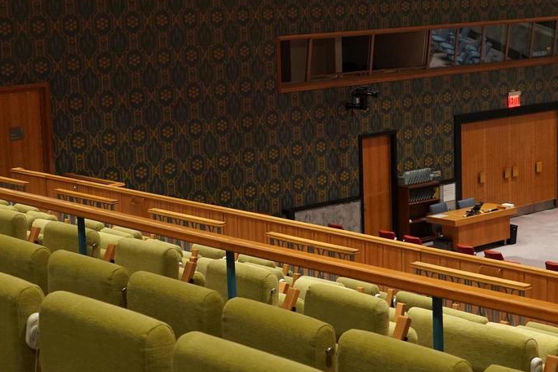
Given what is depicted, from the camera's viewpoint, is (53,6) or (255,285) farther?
(53,6)

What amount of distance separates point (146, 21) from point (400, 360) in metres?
11.7

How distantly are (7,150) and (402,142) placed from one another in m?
6.26

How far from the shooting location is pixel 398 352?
11.2 feet

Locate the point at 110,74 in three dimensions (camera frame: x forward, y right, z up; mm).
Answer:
(14395, -2076, 1375)

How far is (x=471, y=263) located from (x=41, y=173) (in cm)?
596

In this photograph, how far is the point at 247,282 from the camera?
6.00m

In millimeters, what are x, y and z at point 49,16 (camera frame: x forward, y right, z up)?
(13786, -2705, 1998)

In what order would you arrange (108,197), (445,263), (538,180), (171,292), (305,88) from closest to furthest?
(171,292) → (445,263) → (108,197) → (305,88) → (538,180)

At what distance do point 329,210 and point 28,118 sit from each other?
4.76 m

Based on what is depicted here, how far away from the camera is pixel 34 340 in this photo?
3.75 m

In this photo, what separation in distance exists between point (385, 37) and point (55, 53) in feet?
18.1

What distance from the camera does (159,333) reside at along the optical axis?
130 inches

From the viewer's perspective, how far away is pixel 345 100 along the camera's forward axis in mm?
16656

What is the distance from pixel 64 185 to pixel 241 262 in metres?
5.65

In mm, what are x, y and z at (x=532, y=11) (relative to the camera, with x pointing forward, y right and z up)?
(18822, 4154, 2871)

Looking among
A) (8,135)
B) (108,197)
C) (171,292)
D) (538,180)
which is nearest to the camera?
(171,292)

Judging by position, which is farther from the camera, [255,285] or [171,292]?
[255,285]

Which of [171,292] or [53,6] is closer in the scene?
[171,292]

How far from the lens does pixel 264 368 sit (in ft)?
9.65

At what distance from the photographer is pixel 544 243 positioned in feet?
56.3

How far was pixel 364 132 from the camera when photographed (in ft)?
55.5

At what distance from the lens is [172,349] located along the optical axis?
3.32 metres
